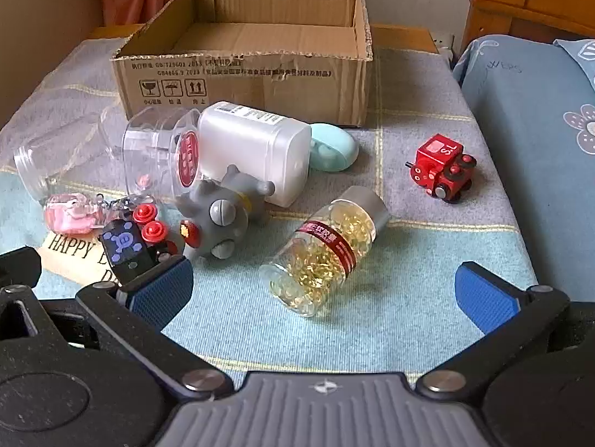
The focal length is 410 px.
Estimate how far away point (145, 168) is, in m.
0.279
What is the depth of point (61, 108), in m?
0.409
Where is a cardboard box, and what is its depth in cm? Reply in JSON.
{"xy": [251, 65], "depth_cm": 35.6}
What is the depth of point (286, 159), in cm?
29.2
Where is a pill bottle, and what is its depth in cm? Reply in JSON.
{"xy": [326, 250], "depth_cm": 24.6}
